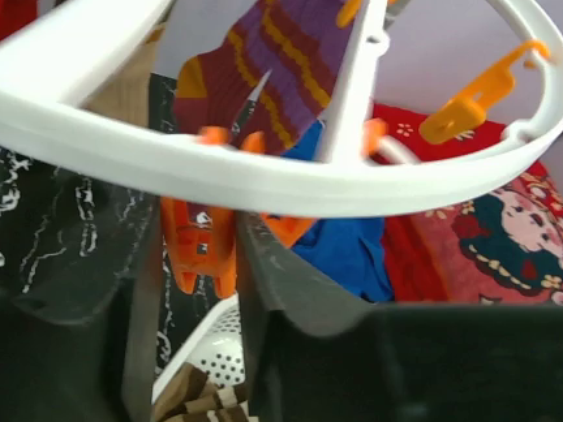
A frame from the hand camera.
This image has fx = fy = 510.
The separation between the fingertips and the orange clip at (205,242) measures 0.9 centimetres.
